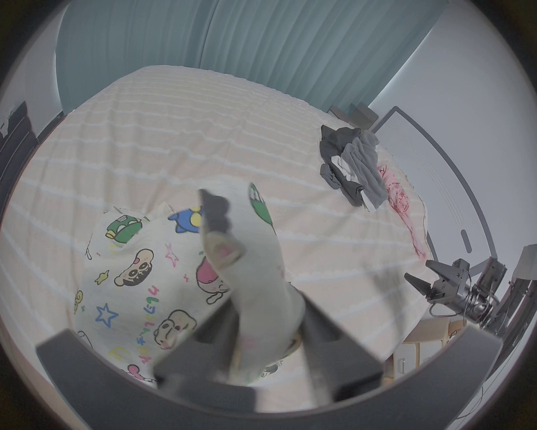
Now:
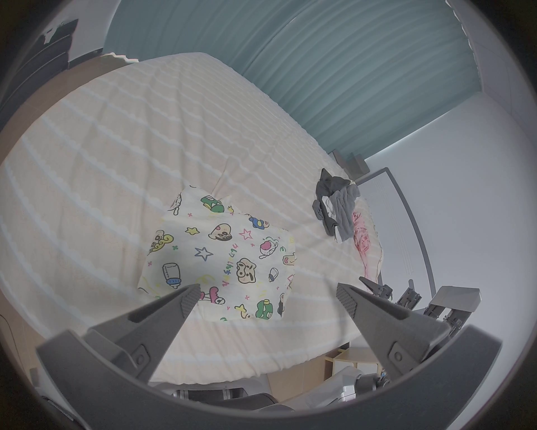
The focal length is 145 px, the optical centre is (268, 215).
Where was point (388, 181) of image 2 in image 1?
[403, 120]
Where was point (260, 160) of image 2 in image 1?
[223, 138]
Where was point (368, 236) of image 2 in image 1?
[404, 191]
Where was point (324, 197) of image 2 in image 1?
[334, 158]
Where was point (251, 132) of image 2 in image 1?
[208, 112]
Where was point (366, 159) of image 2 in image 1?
[370, 106]
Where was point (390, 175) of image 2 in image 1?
[402, 113]
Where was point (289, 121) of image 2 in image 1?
[263, 90]
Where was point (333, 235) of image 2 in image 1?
[361, 204]
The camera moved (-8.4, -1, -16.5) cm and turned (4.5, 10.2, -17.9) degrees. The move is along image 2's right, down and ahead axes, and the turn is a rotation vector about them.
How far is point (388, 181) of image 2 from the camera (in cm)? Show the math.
In image 1: (403, 120)
Lens distortion: too large to triangulate
Depth by eye: about 124.9 cm
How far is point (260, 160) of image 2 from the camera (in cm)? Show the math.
In image 1: (223, 138)
Lens distortion: too large to triangulate
Depth by eye: about 49.8 cm
